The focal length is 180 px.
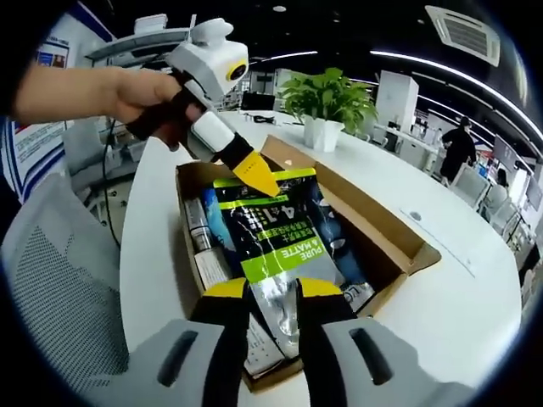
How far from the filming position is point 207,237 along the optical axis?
0.221 meters

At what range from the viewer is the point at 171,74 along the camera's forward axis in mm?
115

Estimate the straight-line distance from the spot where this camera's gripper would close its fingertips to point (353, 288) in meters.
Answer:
0.068

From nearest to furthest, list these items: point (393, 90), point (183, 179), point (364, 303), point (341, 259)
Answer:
point (364, 303) < point (341, 259) < point (183, 179) < point (393, 90)

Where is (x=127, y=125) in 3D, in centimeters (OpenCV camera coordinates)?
(-16.1, -8.3, 13.6)

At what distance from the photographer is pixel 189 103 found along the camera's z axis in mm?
122

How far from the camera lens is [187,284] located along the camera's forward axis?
0.188m

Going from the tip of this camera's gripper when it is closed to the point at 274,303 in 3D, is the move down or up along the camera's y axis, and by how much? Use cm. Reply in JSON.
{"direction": "down", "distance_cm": 2.1}

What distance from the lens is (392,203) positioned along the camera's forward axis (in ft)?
1.297

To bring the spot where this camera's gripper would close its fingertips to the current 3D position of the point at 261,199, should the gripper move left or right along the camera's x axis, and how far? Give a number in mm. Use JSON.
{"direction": "left", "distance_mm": 22}

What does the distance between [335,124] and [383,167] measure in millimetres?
262

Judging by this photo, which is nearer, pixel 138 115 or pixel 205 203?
pixel 138 115

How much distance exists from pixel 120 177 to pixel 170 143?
101.28 inches

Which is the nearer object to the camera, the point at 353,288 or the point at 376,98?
the point at 353,288

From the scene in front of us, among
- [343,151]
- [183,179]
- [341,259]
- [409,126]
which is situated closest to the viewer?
[341,259]

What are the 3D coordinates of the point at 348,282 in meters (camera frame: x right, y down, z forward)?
(0.070, 0.076, 0.143)

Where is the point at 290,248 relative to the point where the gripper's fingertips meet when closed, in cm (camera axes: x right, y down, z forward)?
(0.4, -1.4, 2.4)

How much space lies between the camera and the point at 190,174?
267 mm

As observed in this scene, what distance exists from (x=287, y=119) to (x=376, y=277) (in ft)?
4.328

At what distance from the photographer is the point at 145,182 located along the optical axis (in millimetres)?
369

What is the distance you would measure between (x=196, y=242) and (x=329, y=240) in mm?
163

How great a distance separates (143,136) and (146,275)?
7.07 inches

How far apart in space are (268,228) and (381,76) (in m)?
6.297

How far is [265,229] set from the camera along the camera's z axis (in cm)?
15.6

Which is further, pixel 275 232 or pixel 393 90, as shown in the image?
pixel 393 90

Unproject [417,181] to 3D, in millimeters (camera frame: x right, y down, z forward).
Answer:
(612, -84, 569)

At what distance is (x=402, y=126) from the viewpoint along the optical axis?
3.898m
